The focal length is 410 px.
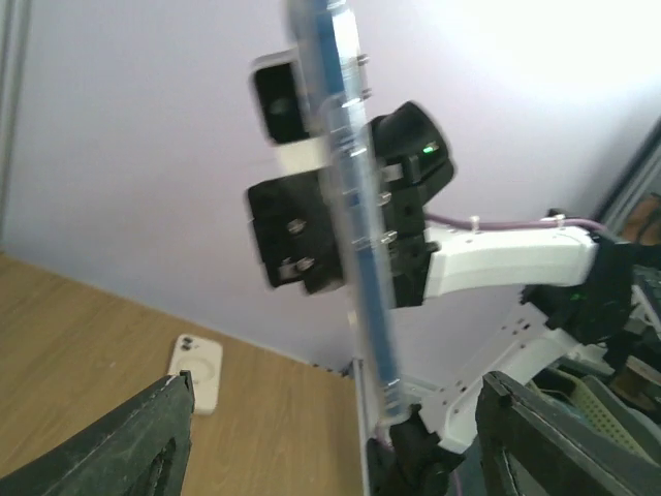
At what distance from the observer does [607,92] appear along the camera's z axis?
63.8 cm

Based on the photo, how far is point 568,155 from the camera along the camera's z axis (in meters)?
0.677

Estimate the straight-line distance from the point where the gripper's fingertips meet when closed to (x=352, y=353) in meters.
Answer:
0.767

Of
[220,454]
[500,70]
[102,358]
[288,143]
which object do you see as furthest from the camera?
[500,70]

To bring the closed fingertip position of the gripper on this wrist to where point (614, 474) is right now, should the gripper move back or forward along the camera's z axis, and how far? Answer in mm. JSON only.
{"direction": "back", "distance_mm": 43}

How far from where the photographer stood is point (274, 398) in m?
0.650

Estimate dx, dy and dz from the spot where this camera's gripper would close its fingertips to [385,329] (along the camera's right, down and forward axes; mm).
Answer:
(17, -10, 30)

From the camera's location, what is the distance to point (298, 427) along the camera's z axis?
0.617 m

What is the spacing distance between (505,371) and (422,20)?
0.508m

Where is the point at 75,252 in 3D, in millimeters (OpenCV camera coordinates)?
(-478, 1, 758)

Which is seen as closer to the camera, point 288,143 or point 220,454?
point 288,143

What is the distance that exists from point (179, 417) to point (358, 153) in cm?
7.5

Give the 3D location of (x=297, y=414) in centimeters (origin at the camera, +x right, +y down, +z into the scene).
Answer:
(-4.9, 25.7, 63.9)

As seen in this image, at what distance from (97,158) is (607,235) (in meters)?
0.750

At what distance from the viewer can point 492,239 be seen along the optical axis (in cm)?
37.0

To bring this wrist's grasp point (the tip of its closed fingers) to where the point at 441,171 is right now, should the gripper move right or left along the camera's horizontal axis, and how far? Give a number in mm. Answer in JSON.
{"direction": "right", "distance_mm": 85}

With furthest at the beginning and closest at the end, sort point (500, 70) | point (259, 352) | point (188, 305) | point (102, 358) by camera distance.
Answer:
point (188, 305) → point (259, 352) → point (500, 70) → point (102, 358)

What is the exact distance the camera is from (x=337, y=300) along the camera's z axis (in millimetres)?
794

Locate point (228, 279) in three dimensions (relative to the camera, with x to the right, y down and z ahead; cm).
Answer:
(-19.2, 5.2, 77.7)

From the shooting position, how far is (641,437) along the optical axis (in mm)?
838

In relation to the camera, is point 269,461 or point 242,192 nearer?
point 269,461

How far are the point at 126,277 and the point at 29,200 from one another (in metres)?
0.212

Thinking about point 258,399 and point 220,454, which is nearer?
point 220,454

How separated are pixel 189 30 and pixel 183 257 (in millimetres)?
384

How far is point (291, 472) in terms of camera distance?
0.540 m

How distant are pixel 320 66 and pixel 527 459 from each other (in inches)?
3.56

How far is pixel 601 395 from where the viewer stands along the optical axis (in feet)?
3.117
